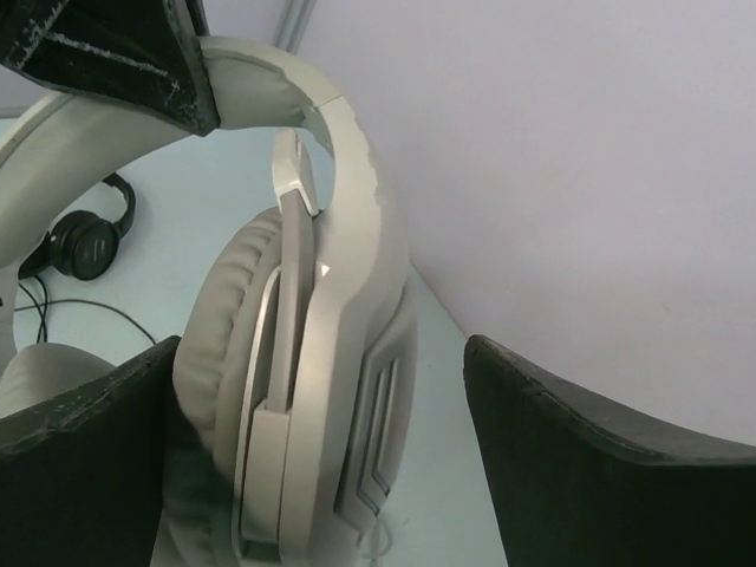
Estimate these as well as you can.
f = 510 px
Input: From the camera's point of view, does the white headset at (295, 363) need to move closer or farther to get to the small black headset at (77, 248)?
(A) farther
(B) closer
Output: A
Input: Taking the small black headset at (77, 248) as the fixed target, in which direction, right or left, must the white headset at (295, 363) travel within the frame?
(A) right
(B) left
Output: B
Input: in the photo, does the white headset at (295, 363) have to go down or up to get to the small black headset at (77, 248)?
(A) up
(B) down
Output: A
